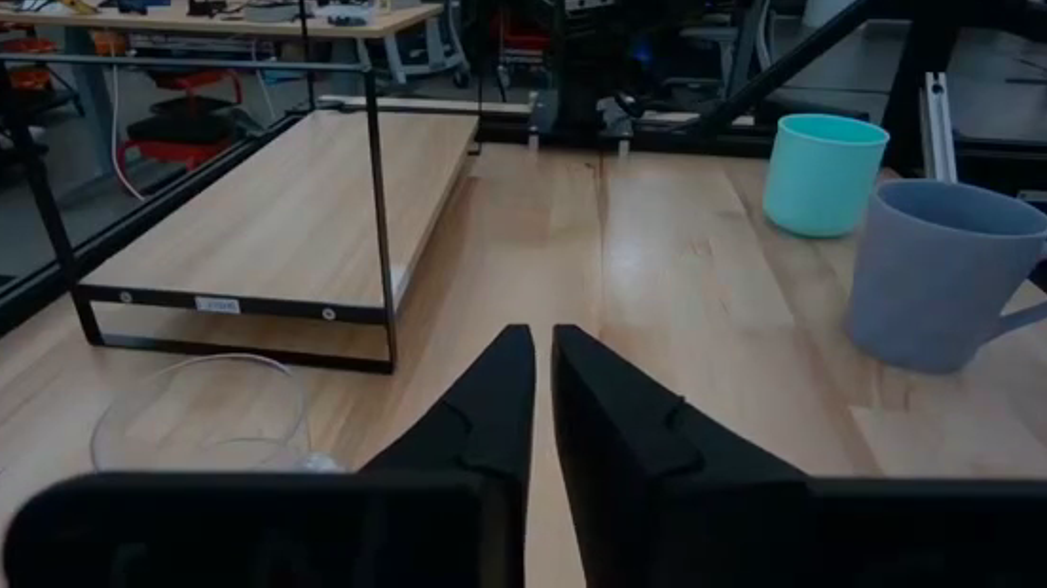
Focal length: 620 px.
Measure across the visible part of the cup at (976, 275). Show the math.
Actual span ~ 11.1 cm
Endpoints: (961, 366), (990, 192)
Apparent span = sqrt((990 - 961)**2 + (366 - 192)**2) = 176 px
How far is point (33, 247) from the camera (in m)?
2.089
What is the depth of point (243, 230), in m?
0.452
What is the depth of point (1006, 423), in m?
0.356
